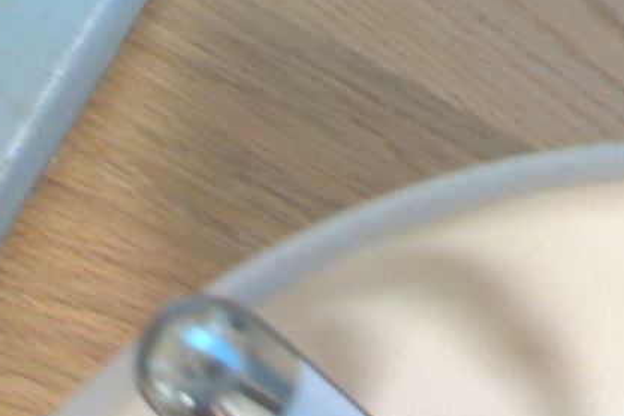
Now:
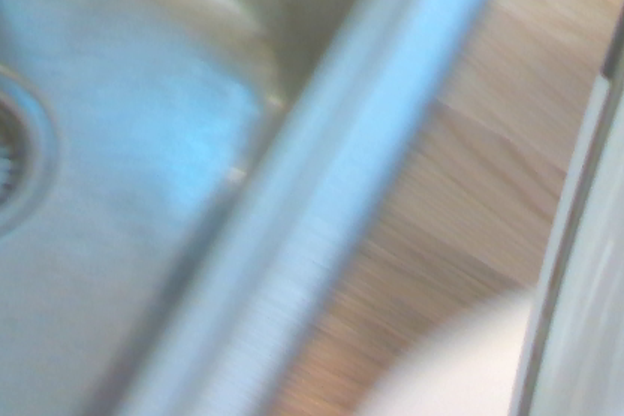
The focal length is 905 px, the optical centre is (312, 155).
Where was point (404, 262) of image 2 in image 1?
[218, 60]
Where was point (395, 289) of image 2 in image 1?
[200, 108]
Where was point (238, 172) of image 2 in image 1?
out of view
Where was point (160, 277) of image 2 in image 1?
out of view
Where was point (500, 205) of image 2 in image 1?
out of view
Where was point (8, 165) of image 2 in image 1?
out of view
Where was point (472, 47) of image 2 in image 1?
out of view
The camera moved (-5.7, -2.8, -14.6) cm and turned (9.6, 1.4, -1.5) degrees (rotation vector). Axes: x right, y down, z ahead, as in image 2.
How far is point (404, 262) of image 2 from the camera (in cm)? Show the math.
In image 1: (218, 60)
Lens distortion: small
With the camera's turn undone = (218, 60) rotated by (-9.6, -1.4, 1.5) degrees = (196, 209)
Disparity in x = 196 − 404 = -208 px
Pixels from centre = 196 − 312 = -116 px
Depth = (focal length × move right − pixels from centre × move ahead) / disparity = (905 × (-5.7) − (-116) × (-14.6)) / (-208) = (-5158.5 − 1693.6) / (-208) = -6852.1 / (-208) = 32.9 cm
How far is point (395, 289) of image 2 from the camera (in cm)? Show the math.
In image 1: (200, 108)
Lens distortion: small
With the camera's turn undone = (200, 108) rotated by (-9.6, -1.4, 1.5) degrees = (176, 257)
Disparity in x = 176 − 395 = -219 px
Pixels from centre = 176 − 312 = -136 px
Depth = (focal length × move right − pixels from centre × move ahead) / disparity = (905 × (-5.7) − (-136) × (-14.6)) / (-219) = (-5158.5 − 1985.6) / (-219) = -7144.1 / (-219) = 32.6 cm
